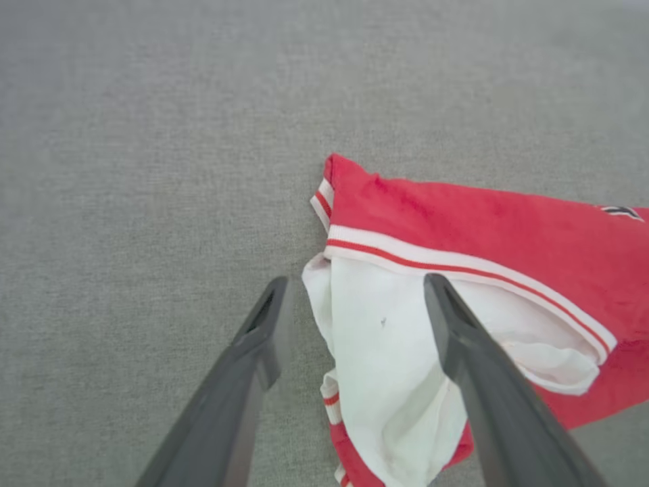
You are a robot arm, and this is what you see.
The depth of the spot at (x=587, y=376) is 5.8 in.
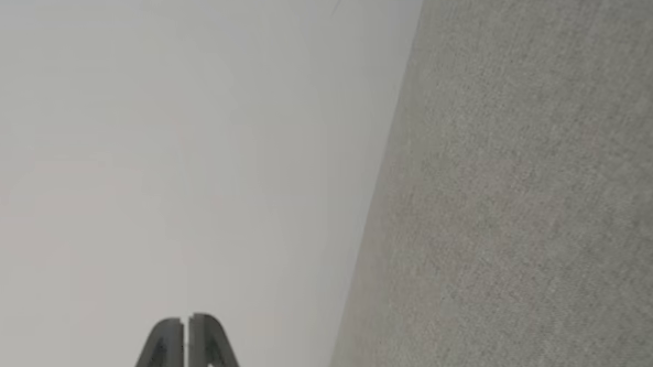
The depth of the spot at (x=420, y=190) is 12.2 in.
